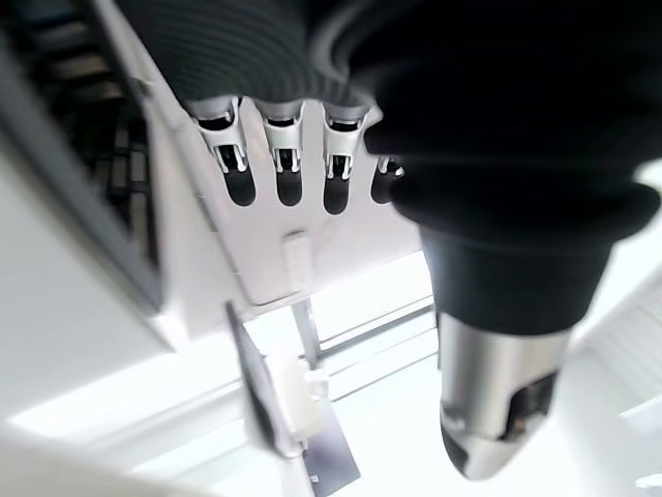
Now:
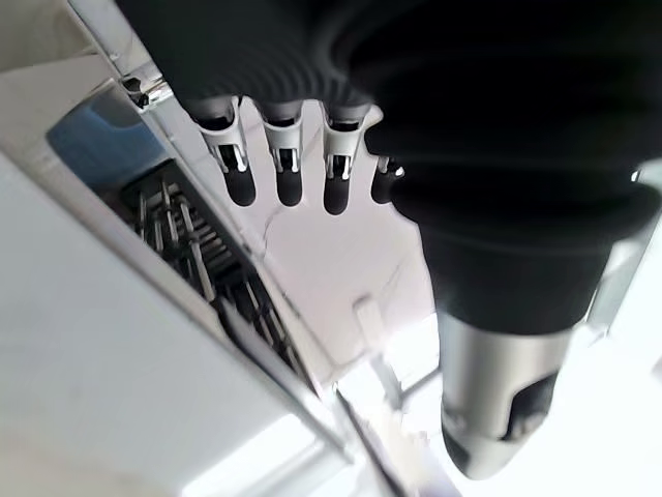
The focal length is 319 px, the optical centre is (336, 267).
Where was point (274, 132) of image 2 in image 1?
on the gripper
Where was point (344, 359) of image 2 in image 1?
[262, 299]
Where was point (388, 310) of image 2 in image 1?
[321, 253]
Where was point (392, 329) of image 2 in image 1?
[322, 277]
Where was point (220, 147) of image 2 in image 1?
on the gripper
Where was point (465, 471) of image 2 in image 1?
on the gripper
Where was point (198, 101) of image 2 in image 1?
on the gripper
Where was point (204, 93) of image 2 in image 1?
on the gripper
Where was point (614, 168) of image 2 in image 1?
on the gripper
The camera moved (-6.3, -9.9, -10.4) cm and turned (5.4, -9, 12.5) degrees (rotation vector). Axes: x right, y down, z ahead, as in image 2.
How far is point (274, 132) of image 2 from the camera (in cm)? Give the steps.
Same point in image 1: it moves with the camera, so can't triangulate
Depth by eye ≈ 14.1 cm
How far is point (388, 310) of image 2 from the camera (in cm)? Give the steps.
Same point in image 1: (321, 253)
Lens distortion: small
With the camera's turn undone = (321, 253) rotated by (-5.4, 9, -12.5) degrees = (371, 281)
Parallax in y = 281 - 310 = -29 px
Pixels from centre = 281 - 267 = 14 px
Depth = (focal length × move down - pixels from centre × move ahead) / parallax = (319 × (-9.9) - 14 × (-10.4)) / (-29) = (-3158.1 - (-145.6)) / (-29) = -3012.5 / (-29) = 103.9 cm
